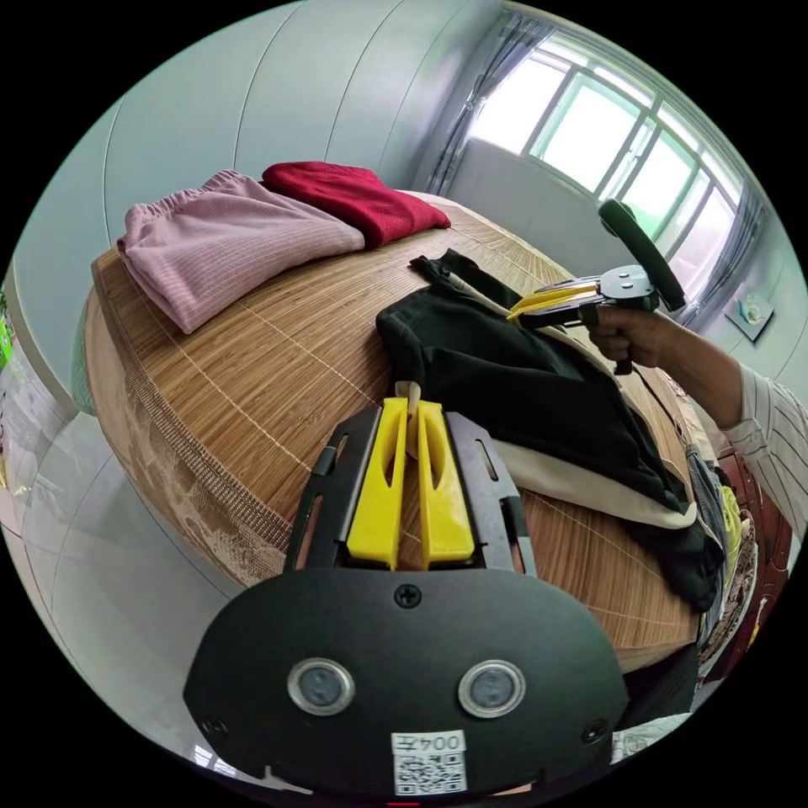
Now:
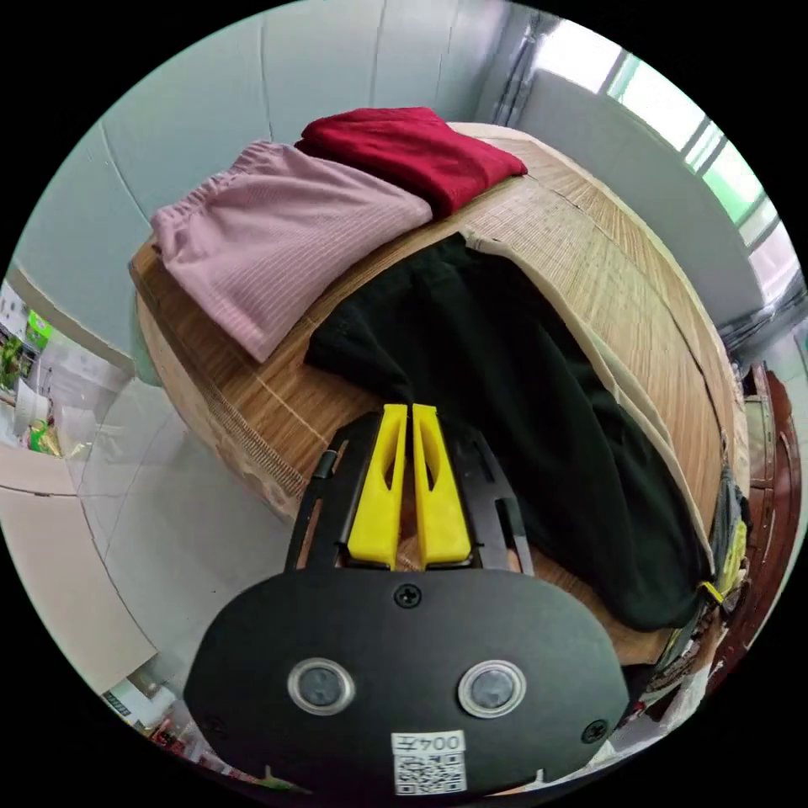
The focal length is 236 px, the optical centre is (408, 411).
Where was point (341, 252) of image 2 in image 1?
[282, 246]
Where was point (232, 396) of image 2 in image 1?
[151, 366]
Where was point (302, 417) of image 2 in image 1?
[219, 384]
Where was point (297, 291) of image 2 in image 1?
[237, 268]
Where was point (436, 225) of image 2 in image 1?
[368, 252]
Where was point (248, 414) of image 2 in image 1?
[162, 382]
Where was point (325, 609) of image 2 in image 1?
on the gripper
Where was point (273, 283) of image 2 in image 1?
[217, 258]
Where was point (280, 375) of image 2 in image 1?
[205, 347]
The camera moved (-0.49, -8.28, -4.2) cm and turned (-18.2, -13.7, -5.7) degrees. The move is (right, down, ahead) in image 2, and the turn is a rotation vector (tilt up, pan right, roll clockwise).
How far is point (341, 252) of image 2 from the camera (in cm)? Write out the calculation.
Same point in image 1: (282, 246)
Lens distortion: too large to triangulate
Estimated depth: about 18.8 cm
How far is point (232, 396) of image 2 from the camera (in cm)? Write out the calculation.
Same point in image 1: (151, 366)
Lens distortion: too large to triangulate
Estimated depth: about 18.3 cm
